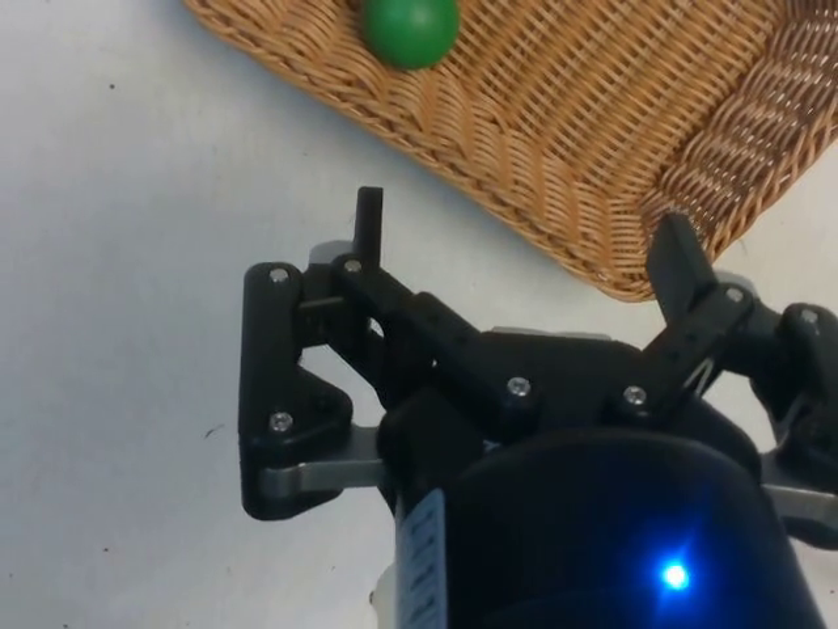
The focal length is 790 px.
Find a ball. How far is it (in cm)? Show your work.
Position in the image: (410, 26)
Edges: (362, 35), (457, 35)
Size in the image = 457 - 362 = 95 px
Actual size: about 4.3 cm
Distance = focal length * actual size / size in the image = 790 * 4.3 / 95 = 35.8 cm
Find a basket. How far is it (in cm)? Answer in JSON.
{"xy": [589, 118], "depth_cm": 41.4}
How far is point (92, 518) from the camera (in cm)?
54.3
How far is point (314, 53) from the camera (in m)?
0.35
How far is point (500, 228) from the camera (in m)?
0.45
